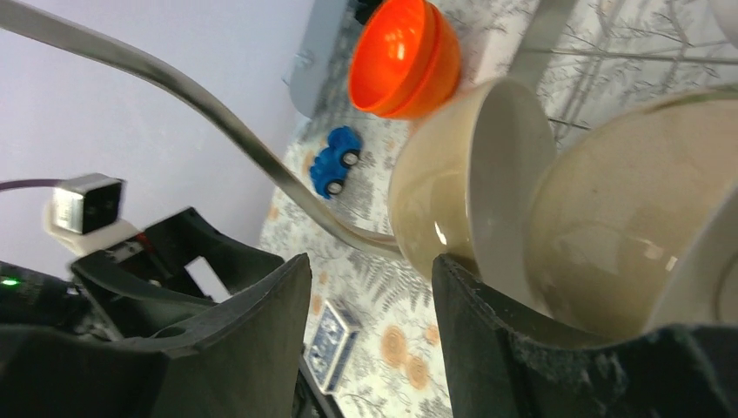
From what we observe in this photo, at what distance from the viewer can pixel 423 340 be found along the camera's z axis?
0.344m

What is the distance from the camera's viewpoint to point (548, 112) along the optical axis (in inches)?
11.11

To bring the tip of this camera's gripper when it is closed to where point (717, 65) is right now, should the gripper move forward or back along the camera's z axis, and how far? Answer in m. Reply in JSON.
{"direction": "forward", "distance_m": 0.054}

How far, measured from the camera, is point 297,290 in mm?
121

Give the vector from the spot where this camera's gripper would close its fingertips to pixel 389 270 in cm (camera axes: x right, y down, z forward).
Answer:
(1.9, 4.3, 25.5)

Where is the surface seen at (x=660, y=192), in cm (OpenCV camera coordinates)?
(7.1, -0.5, 9.1)

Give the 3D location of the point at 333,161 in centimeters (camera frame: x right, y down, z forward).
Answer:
(-5.2, -6.9, 50.2)

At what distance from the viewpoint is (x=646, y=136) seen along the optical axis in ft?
0.324

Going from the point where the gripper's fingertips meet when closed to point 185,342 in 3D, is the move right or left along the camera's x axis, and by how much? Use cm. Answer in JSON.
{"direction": "left", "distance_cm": 3.0}

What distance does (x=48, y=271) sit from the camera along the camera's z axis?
0.642 metres

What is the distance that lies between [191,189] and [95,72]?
0.777 ft

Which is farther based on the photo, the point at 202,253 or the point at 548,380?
the point at 202,253

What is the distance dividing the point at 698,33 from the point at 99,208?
0.422 meters

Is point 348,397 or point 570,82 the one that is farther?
point 348,397

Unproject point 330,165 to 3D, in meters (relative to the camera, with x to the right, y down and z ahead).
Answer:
(-0.056, -0.063, 0.503)

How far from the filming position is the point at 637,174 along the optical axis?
9.7 cm

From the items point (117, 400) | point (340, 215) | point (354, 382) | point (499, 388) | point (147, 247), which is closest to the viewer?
point (117, 400)

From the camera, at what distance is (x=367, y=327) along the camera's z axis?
41.6 centimetres

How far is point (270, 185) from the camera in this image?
2.577ft

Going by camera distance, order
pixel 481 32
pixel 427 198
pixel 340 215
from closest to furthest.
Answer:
1. pixel 427 198
2. pixel 481 32
3. pixel 340 215

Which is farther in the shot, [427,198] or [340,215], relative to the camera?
[340,215]

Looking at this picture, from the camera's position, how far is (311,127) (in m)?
0.655

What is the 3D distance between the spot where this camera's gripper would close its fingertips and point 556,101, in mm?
215

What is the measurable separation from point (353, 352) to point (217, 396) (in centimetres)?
38.6

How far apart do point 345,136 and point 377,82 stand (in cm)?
13.0

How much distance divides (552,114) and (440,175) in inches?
7.37

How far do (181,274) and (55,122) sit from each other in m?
0.446
